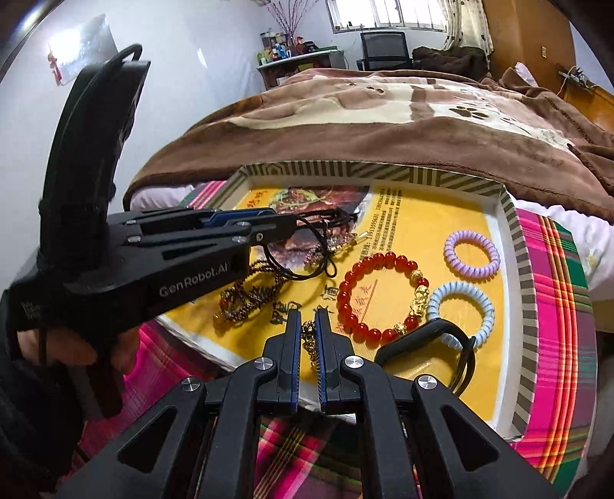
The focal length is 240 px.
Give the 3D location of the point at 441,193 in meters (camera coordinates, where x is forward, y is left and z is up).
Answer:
(0.215, -0.146, 0.069)

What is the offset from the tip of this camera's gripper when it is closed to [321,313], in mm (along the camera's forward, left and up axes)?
(-15, -7, 9)

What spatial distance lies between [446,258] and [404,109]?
594 mm

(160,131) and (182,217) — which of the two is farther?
(160,131)

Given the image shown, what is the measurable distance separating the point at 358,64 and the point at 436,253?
2.285 metres

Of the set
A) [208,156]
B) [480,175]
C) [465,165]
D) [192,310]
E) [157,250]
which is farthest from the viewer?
[208,156]

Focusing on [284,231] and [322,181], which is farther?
[322,181]

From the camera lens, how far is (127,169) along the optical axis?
1.000 metres

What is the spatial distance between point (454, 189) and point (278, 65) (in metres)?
2.387

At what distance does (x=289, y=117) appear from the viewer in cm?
59.7

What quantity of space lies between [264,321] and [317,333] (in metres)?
0.089

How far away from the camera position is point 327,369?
0.254 feet

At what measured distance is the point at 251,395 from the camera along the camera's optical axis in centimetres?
6.2

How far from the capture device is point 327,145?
0.449m

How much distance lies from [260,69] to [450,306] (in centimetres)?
247.2

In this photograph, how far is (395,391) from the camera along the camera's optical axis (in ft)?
0.218

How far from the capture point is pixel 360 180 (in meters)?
0.255

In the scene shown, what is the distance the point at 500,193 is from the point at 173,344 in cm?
35.5

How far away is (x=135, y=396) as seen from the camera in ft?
0.499

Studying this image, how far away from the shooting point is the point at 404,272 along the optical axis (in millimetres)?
175

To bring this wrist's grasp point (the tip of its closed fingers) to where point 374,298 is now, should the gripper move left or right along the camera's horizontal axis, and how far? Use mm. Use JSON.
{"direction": "right", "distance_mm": 50}

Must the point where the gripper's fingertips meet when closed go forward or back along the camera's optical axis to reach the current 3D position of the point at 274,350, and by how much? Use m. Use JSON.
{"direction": "back", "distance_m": 0.041}

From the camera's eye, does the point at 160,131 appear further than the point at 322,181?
Yes

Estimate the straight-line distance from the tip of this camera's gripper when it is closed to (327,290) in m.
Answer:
0.057

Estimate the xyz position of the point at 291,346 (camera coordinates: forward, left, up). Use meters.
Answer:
(0.090, 0.005, -0.036)

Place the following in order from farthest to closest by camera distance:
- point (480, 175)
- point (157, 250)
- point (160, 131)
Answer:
point (160, 131) > point (480, 175) > point (157, 250)

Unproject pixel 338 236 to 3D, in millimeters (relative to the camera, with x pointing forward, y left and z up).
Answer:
(216, -31, 20)
